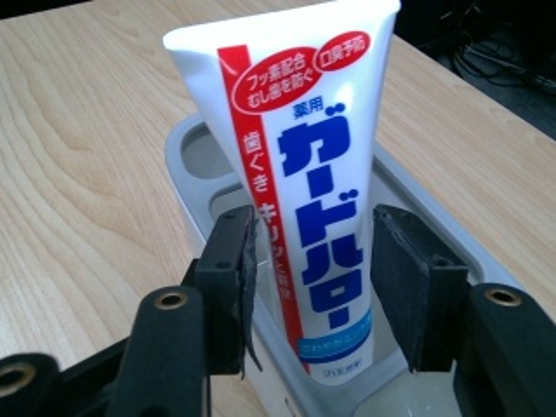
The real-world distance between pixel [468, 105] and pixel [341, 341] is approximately 331 mm.
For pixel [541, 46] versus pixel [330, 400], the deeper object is pixel [541, 46].
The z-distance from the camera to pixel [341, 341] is 104 mm.
